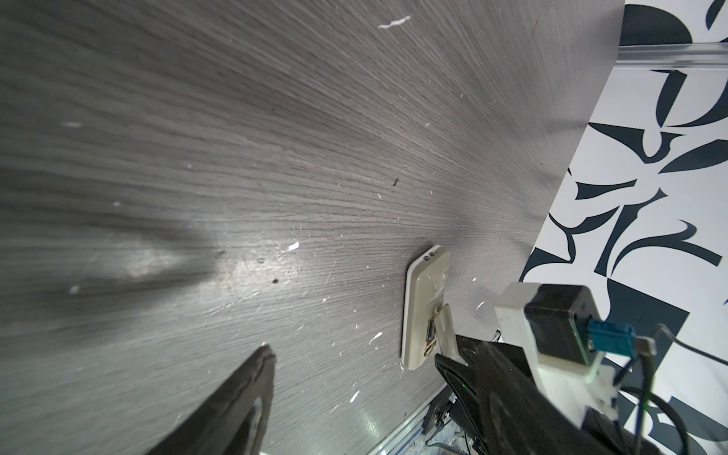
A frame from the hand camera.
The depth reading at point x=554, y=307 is 0.140 m.
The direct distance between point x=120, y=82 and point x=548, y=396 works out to 0.239 m.
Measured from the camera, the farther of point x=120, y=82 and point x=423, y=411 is point x=423, y=411.
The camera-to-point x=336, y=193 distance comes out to 0.138 m.
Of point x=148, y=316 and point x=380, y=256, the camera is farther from point x=380, y=256.
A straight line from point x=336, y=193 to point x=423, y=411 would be 0.440 m long.
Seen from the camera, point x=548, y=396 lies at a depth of 0.155 m.
